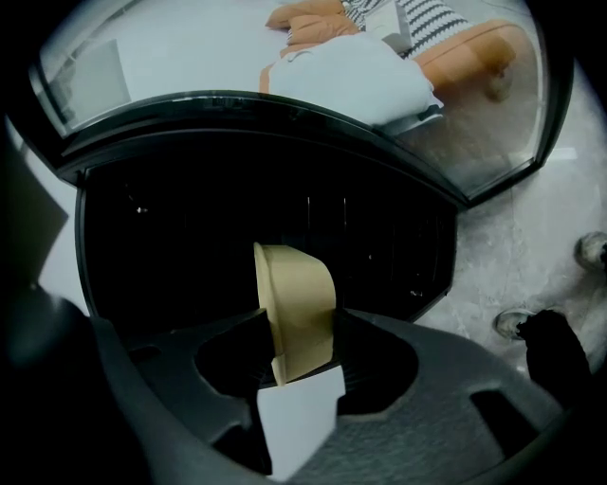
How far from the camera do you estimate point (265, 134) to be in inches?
4.33

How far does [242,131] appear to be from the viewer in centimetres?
10.2

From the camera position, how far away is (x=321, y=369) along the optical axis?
208 mm

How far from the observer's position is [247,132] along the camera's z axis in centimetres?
10.4

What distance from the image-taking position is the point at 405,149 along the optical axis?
17.4 cm

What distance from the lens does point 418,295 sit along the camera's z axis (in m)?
0.40

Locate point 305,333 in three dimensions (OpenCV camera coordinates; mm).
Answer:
(1, 61, 84)

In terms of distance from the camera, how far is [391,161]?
0.550 feet

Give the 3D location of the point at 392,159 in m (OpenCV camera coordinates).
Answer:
(0.123, -0.115, 0.167)

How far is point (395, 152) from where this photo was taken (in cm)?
16.6

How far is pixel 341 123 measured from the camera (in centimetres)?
12.8
